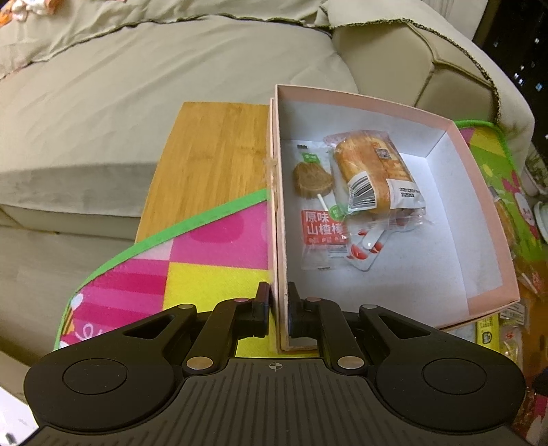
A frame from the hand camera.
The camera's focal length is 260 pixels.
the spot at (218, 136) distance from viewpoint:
21.2 cm
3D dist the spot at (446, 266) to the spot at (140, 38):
69.3 cm
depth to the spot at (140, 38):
42.2 cm
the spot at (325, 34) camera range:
48.9 cm
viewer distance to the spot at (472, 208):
17.4 cm
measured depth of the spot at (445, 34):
19.1 cm
